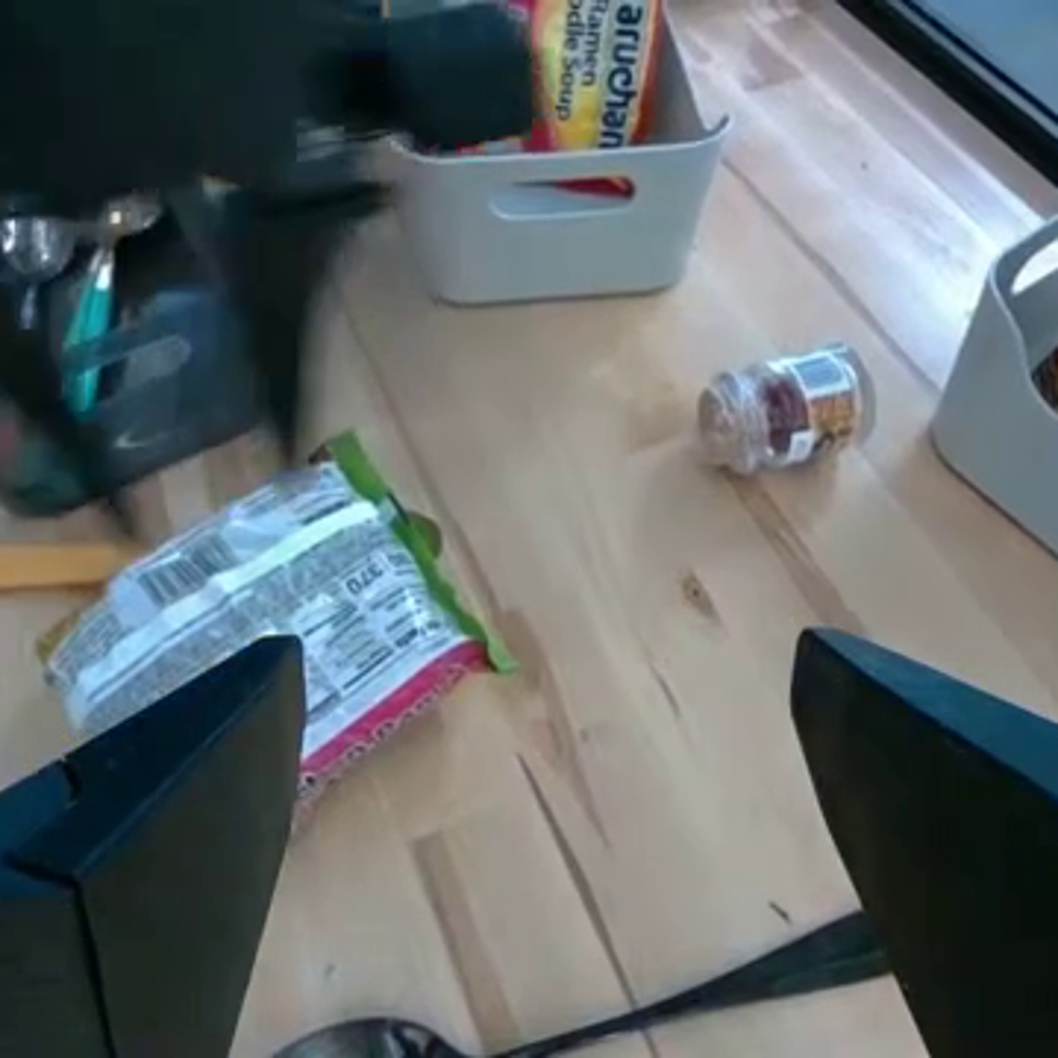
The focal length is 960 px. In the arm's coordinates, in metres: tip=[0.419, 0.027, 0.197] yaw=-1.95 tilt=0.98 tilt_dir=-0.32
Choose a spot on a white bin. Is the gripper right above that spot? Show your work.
White bin: at (515, 239)
Where the gripper would land: (581, 997)
Gap right in the picture ≈ -0.011 m
Gap up in the picture ≈ 0.278 m
Picture right, in the arm's axes = (cos(yaw), sin(yaw)) = (cos(-1.95), sin(-1.95)) = (-0.370, -0.929)
Picture up, in the arm's axes = (-sin(yaw), cos(yaw)) = (0.929, -0.370)
Move = gap right · picture right + gap up · picture up = -0.011 · (-0.370, -0.929) + 0.278 · (0.929, -0.370) = (0.262, -0.093) m
Goal = tip + move = (0.419, 0.027) + (0.262, -0.093) = (0.681, -0.066) m
Distance to move = √(0.262² + (-0.093)²) = 0.278 m
Lined up (within 0.02 m)? 0.278 ≥ 0.02, so no
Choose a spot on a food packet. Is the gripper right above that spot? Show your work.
Food packet: at (304, 562)
Where the gripper would land: (581, 997)
Gap right in the picture ≈ -0.081 m
Gap up in the picture ≈ 0.119 m
Picture right, in the arm's axes = (cos(yaw), sin(yaw)) = (cos(-1.95), sin(-1.95)) = (-0.370, -0.929)
Picture up, in the arm's axes = (-sin(yaw), cos(yaw)) = (0.929, -0.370)
Move = gap right · picture right + gap up · picture up = -0.081 · (-0.370, -0.929) + 0.119 · (0.929, -0.370) = (0.141, 0.031) m
Goal = tip + move = (0.419, 0.027) + (0.141, 0.031) = (0.560, 0.058) m
Distance to move = √(0.141² + 0.031²) = 0.144 m
Lined up (within 0.02 m)? 0.144 ≥ 0.02, so no
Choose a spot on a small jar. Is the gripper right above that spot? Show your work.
Small jar: at (789, 409)
Where the gripper would land: (581, 997)
Gap right in the picture ≈ 0.087 m
Gap up in the picture ≈ 0.190 m
Picture right, in the arm's axes = (cos(yaw), sin(yaw)) = (cos(-1.95), sin(-1.95)) = (-0.370, -0.929)
Picture up, in the arm's axes = (-sin(yaw), cos(yaw)) = (0.929, -0.370)
Move = gap right · picture right + gap up · picture up = 0.087 · (-0.370, -0.929) + 0.190 · (0.929, -0.370) = (0.144, -0.151) m
Goal = tip + move = (0.419, 0.027) + (0.144, -0.151) = (0.563, -0.124) m
Distance to move = √(0.144² + (-0.151)²) = 0.209 m
Lined up (within 0.02 m)? 0.209 ≥ 0.02, so no
